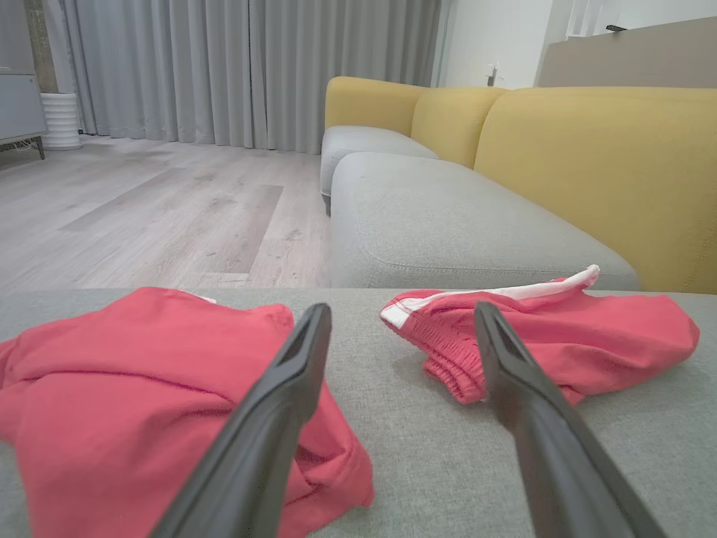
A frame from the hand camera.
Measured from the camera, the surface at (164, 392) is 0.16 m away.
Comparing the surface at (665, 31) and the surface at (107, 466), the more distant object is the surface at (665, 31).
From the surface at (665, 31) to the surface at (130, 50) it is 3.52 m.
The camera is separated from the surface at (145, 83) by 3.14 m.
